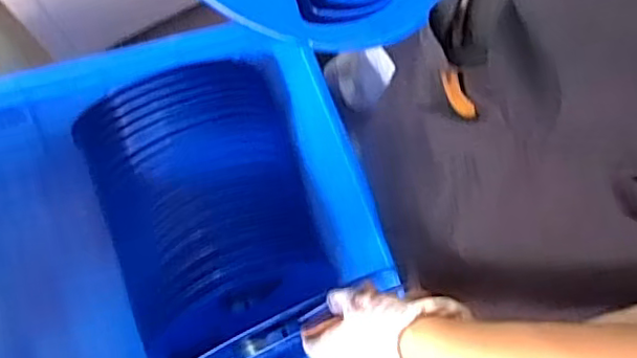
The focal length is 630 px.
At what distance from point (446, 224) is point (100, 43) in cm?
83.0

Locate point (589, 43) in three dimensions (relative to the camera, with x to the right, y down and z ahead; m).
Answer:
(0.095, -0.048, 0.228)

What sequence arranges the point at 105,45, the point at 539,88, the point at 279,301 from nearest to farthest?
the point at 539,88 < the point at 279,301 < the point at 105,45

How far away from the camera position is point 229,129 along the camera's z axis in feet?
3.068

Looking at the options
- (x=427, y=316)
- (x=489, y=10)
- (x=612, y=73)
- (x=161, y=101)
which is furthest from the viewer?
(x=161, y=101)

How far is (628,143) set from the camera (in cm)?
22.3

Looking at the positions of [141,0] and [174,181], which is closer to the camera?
[174,181]

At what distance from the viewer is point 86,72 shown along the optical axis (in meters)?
0.831

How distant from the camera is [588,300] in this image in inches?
19.39

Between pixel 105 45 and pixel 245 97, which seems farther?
pixel 105 45

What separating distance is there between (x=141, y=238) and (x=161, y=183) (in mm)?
85

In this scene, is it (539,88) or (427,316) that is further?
(427,316)

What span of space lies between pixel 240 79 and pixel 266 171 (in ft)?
0.487

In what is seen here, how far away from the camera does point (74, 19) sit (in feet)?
3.309

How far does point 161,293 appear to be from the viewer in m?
0.915

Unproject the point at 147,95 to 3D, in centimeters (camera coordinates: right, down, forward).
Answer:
(-25.1, -12.2, 90.7)

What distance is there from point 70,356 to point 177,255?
0.371 metres

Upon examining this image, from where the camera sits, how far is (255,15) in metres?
0.596

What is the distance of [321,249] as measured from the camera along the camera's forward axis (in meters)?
0.986

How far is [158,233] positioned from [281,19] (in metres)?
0.460

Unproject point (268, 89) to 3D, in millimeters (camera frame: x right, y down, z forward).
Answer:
(-76, -134, 940)

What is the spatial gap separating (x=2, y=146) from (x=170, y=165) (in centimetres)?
28.2

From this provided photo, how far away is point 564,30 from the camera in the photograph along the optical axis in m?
0.239
